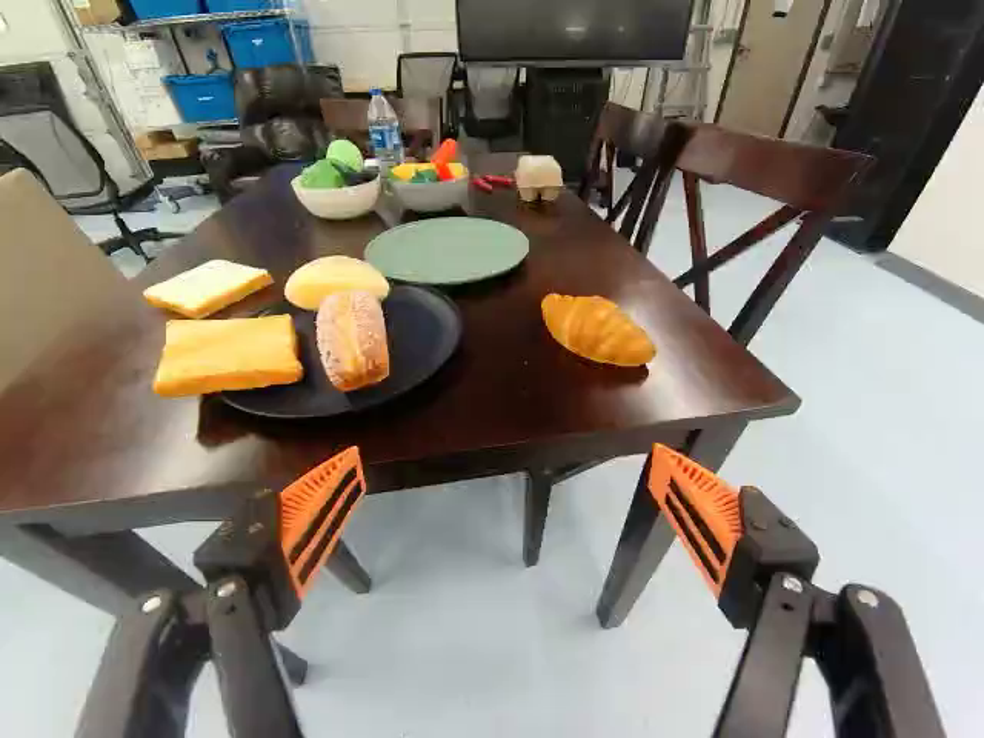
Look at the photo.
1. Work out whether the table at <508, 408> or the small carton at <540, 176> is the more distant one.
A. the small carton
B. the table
A
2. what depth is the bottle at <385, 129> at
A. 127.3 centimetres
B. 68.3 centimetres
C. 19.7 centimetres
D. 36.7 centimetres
B
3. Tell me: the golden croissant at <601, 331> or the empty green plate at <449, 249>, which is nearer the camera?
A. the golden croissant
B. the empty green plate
A
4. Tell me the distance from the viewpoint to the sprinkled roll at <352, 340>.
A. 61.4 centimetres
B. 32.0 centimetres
B
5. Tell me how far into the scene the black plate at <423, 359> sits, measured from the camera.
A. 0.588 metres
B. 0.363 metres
B
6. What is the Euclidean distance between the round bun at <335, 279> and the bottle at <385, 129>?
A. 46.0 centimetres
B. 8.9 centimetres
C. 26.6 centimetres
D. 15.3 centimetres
A
